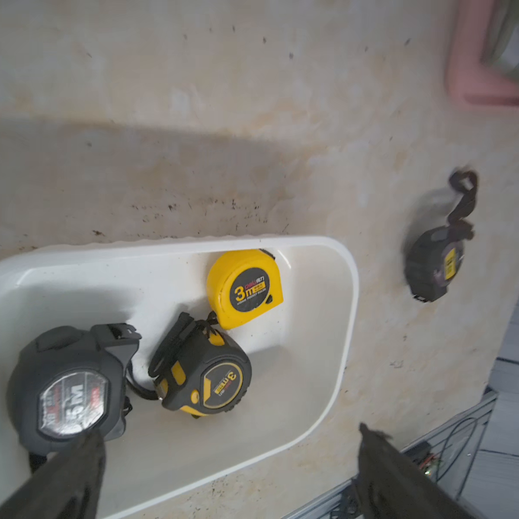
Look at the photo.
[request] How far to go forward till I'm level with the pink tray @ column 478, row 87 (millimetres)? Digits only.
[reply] 263
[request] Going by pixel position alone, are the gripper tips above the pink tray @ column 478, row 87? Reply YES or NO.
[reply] NO
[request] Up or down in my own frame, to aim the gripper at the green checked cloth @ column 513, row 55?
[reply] up
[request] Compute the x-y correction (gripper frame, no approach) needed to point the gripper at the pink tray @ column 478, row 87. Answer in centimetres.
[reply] right 24.9, up 11.4
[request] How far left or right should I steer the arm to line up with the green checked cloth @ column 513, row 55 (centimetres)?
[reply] right 26.4
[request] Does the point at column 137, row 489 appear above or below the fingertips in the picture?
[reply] below
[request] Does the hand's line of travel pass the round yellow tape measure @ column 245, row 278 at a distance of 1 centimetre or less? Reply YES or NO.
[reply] NO
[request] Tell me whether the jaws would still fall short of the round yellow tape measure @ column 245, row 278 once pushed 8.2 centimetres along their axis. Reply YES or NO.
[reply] YES
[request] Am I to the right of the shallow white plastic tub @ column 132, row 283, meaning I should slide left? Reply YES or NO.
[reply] YES
